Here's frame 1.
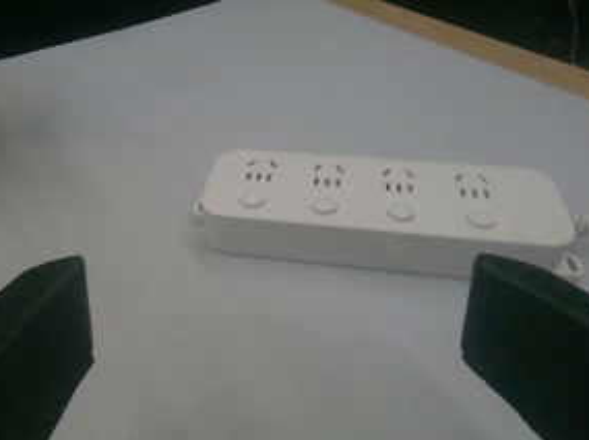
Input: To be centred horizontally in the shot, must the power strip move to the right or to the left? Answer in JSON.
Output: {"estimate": "left"}
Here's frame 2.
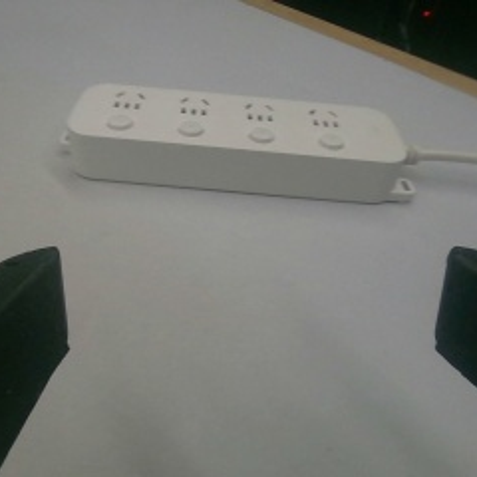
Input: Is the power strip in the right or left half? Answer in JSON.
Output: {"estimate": "left"}
